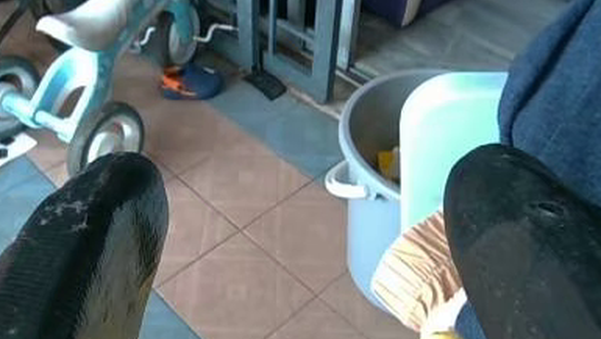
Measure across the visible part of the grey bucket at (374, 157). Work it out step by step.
Actual size ≈ 30.0 cm
Endpoints: (348, 261), (396, 74)
Apparent size = √((396 − 348)² + (261 − 74)²) = 193 px
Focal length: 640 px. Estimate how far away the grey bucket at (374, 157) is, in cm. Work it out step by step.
Distance = focal length × actual size / apparent size = 640 × 30.0 / 193 = 99.5 cm
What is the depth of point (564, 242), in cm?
6.9
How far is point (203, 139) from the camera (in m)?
1.238
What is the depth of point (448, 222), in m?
0.103
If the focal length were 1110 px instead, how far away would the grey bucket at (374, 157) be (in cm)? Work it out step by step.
Distance = focal length × actual size / apparent size = 1110 × 30.0 / 193 = 172.5 cm
